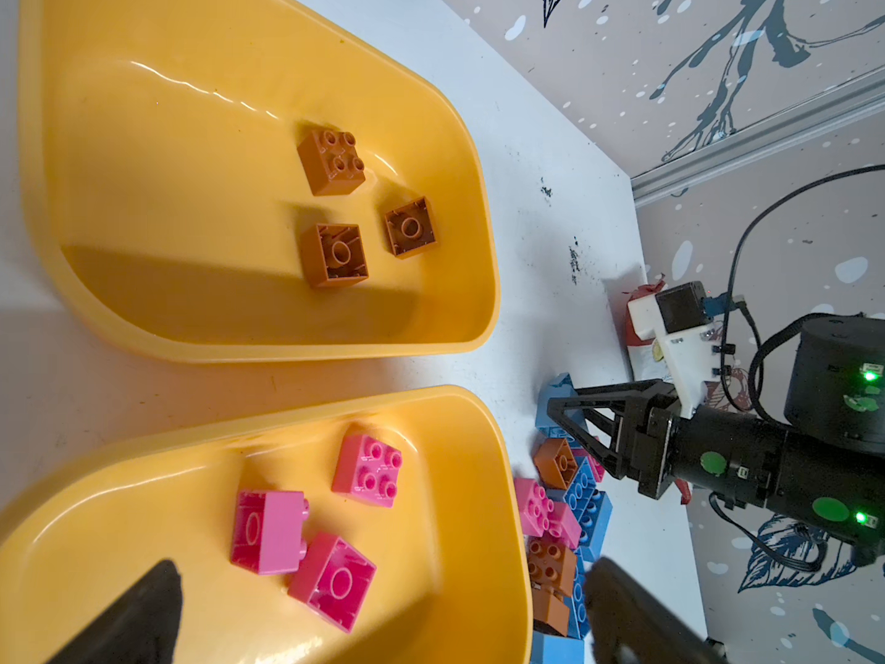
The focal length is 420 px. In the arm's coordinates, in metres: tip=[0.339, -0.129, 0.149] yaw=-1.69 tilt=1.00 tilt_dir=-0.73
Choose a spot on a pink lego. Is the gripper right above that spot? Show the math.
Pink lego: at (270, 512)
Going straight down, the gripper lands at: (190, 528)
Gap right in the picture ≈ 0.022 m
Gap up in the picture ≈ 0.007 m
Picture right, in the arm's axes = (cos(yaw), sin(yaw)) = (cos(-1.69), sin(-1.69)) = (-0.119, -0.993)
Picture up, in the arm's axes = (-sin(yaw), cos(yaw)) = (0.993, -0.119)
Move = gap right × picture right + gap up × picture up = 0.022 × (-0.119, -0.993) + 0.007 × (0.993, -0.119) = (0.004, -0.023) m
New position = tip + move = (0.339, -0.129) + (0.004, -0.023) = (0.343, -0.152) m
Length of the move = √(0.004² + (-0.023)²) = 0.023 m
Lined up (within 0.02 m)? 0.023 ≥ 0.02, so no
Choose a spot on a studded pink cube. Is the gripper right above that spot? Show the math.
Studded pink cube: at (369, 461)
Going straight down, the gripper lands at: (190, 528)
Gap right in the picture ≈ 0.088 m
Gap up in the picture ≈ 0.028 m
Picture right, in the arm's axes = (cos(yaw), sin(yaw)) = (cos(-1.69), sin(-1.69)) = (-0.119, -0.993)
Picture up, in the arm's axes = (-sin(yaw), cos(yaw)) = (0.993, -0.119)
Move = gap right × picture right + gap up × picture up = 0.088 × (-0.119, -0.993) + 0.028 × (0.993, -0.119) = (0.017, -0.091) m
New position = tip + move = (0.339, -0.129) + (0.017, -0.091) = (0.356, -0.220) m
Length of the move = √(0.017² + (-0.091)²) = 0.093 m
Lined up (within 0.02 m)? 0.093 ≥ 0.02, so no
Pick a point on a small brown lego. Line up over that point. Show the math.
Small brown lego: at (332, 165)
Going straight down, the gripper lands at: (190, 528)
Gap right in the picture ≈ 0.051 m
Gap up in the picture ≈ 0.190 m
Picture right, in the arm's axes = (cos(yaw), sin(yaw)) = (cos(-1.69), sin(-1.69)) = (-0.119, -0.993)
Picture up, in the arm's axes = (-sin(yaw), cos(yaw)) = (0.993, -0.119)
Move = gap right × picture right + gap up × picture up = 0.051 × (-0.119, -0.993) + 0.190 × (0.993, -0.119) = (0.183, -0.073) m
New position = tip + move = (0.339, -0.129) + (0.183, -0.073) = (0.522, -0.202) m
Length of the move = √(0.183² + (-0.073)²) = 0.197 m
Lined up to begin with (within 0.02 m)? 0.197 ≥ 0.02, so no
